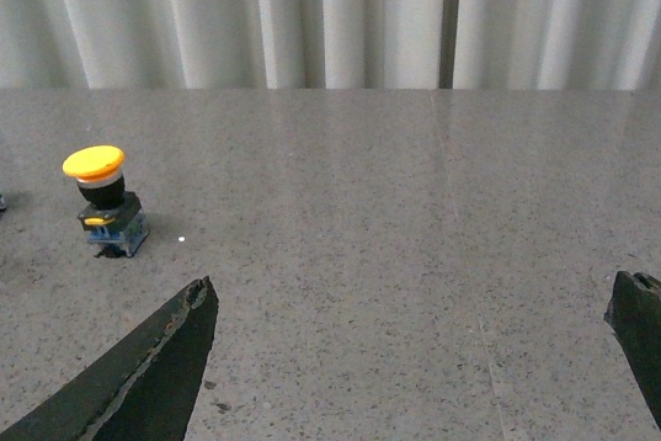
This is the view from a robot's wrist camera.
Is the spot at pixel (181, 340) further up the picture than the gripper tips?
No.

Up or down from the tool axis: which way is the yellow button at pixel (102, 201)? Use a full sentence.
In the gripper's frame, pointing straight at the yellow button at pixel (102, 201) requires the gripper to move down.

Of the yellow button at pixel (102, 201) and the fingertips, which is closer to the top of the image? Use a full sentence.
The yellow button at pixel (102, 201) is nearer the top of the image than the fingertips.

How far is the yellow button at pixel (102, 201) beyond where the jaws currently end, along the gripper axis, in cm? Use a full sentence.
Counting only the direction the gripper points, the yellow button at pixel (102, 201) is ahead of the jaw tips by 21.0 centimeters.

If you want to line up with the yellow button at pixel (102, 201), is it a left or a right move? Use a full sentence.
To center on the yellow button at pixel (102, 201), the arm must translate left.

